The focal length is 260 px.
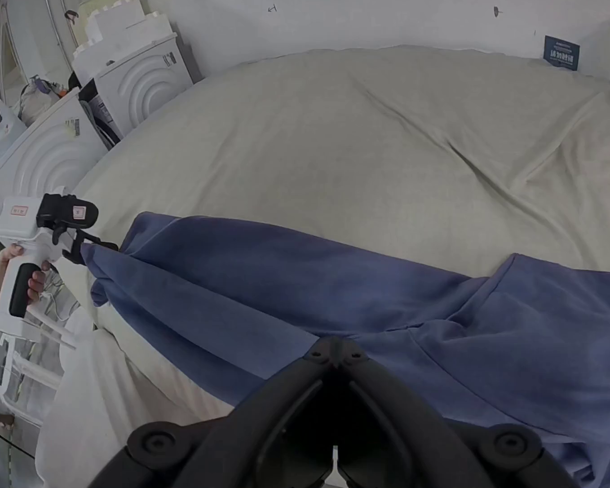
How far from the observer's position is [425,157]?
286mm

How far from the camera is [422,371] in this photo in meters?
0.14

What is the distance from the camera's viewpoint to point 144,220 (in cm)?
34.1

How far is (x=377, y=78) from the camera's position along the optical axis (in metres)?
0.49

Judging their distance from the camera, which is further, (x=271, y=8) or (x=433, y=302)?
(x=271, y=8)

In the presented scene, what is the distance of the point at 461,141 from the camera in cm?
28.2

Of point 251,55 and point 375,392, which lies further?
point 251,55

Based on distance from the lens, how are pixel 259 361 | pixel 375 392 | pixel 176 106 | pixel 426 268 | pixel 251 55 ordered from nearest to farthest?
pixel 375 392, pixel 259 361, pixel 426 268, pixel 176 106, pixel 251 55

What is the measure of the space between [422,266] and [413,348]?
7.4 cm

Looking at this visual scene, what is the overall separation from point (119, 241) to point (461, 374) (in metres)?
0.49

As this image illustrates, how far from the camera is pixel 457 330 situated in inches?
5.90

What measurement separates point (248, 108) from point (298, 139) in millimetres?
259

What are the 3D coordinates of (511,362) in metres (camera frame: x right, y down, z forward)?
(0.126, 0.078, 0.113)

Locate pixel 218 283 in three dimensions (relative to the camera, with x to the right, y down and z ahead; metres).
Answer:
(-0.085, 0.039, 0.242)

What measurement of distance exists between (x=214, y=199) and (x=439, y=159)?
0.31m

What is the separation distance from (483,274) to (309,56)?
99.9 centimetres

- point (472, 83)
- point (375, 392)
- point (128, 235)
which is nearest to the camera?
point (375, 392)

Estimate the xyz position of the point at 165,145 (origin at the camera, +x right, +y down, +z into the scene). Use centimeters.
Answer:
(-36.5, -24.3, 57.0)

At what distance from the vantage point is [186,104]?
0.81 metres

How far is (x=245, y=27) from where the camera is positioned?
0.98 m

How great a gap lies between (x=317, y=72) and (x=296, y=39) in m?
0.57

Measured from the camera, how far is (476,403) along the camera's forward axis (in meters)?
0.11

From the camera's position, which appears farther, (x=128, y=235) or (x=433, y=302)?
(x=128, y=235)
